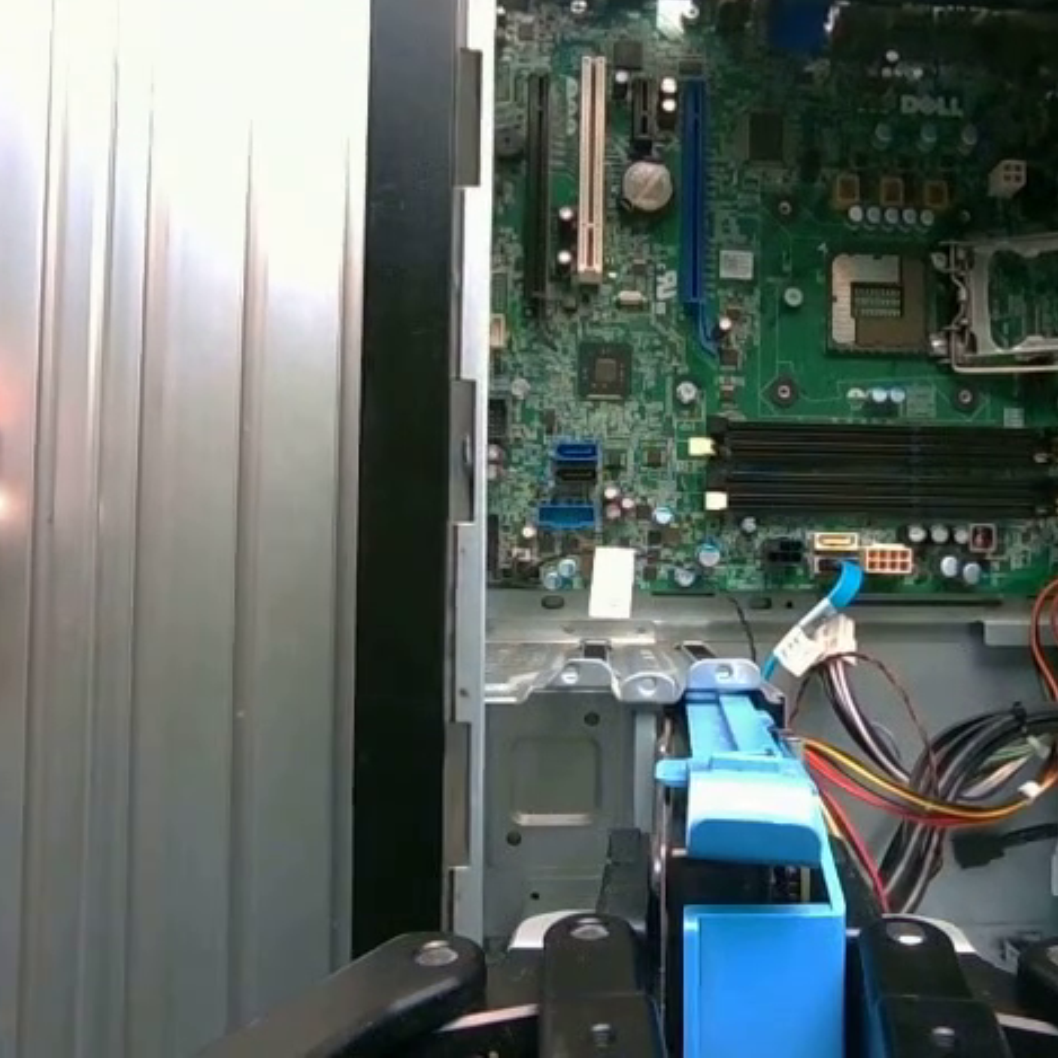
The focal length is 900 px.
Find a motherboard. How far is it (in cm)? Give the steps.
Position in the image: (772, 301)
Endpoints: (789, 588), (800, 53)
Apparent size = sqrt((800 - 789)^2 + (588 - 53)^2) = 535 px
True size ≈ 21.6 cm
Distance = focal length * true size / apparent size = 900 * 21.6 / 535 = 36.3 cm
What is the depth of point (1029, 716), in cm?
31.8
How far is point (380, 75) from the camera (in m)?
0.193
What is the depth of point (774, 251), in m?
0.357
